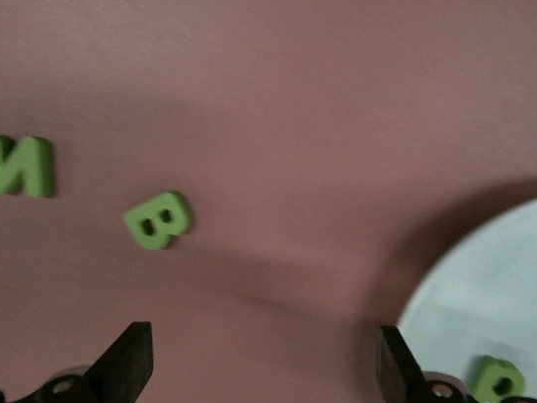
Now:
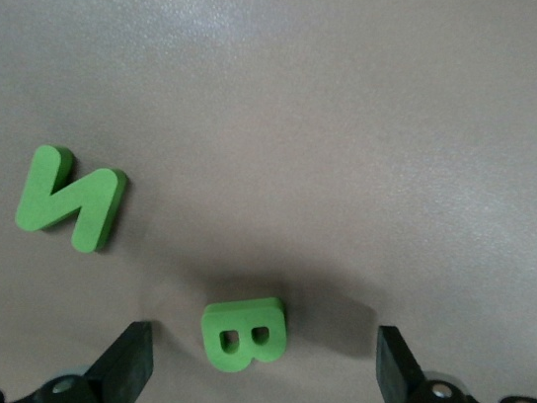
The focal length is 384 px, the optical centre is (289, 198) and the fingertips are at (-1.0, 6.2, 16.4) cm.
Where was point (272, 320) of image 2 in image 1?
[169, 203]
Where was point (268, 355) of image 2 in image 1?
[177, 229]
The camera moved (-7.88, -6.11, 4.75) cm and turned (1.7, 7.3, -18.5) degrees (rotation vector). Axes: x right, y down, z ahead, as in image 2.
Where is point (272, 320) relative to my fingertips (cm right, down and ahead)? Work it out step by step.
Match in image 1: (169, 203)
Lens distortion: small
With the camera's turn undone = (169, 203) rotated by (-1.7, -7.3, 18.5) degrees = (117, 166)
Parallax in x = 117 − 272 = -155 px
Pixels from centre = 117 − 289 = -172 px
Depth = (focal length × move right − pixels from centre × move ahead) / parallax = (384 × (-7.88) − (-172) × 4.75) / (-155) = (-3025.92 − (-817)) / (-155) = -2208.92 / (-155) = 14.3 cm
Right of the camera = (x − centre x) × depth / focal length = (272 − 289) × 14.3 / 384 = -0.6 cm
Down from the camera = (y − centre y) × depth / focal length = (320 − 198) × 14.3 / 384 = 4.5 cm
Offset = (right, down, depth) − fingertips = (-0.6, 4.5, 14.3) − (-1.0, 6.2, 16.4) = (0.4, -1.7, -2.1) cm
Between the fingers? no
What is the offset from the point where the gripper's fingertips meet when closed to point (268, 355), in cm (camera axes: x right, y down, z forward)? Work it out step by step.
Match in image 1: (177, 229)
Lens distortion: small
With the camera's turn undone = (177, 229) rotated by (-1.7, -7.3, 18.5) degrees = (116, 195)
Parallax in y = 195 − 355 = -160 px
Pixels from centre = 195 − 198 = -3 px
Depth = (focal length × move down − pixels from centre × move ahead) / parallax = (384 × (-6.11) − (-3) × 4.75) / (-160) = (-2346.24 − (-14.25)) / (-160) = -2331.99 / (-160) = 14.6 cm
Right of the camera = (x − centre x) × depth / focal length = (268 − 289) × 14.6 / 384 = -0.8 cm
Down from the camera = (y − centre y) × depth / focal length = (355 − 198) × 14.6 / 384 = 6.0 cm
Offset = (right, down, depth) − fingertips = (-0.8, 6.0, 14.6) − (-1.0, 6.2, 16.4) = (0.2, -0.2, -1.8) cm
Between the fingers? yes
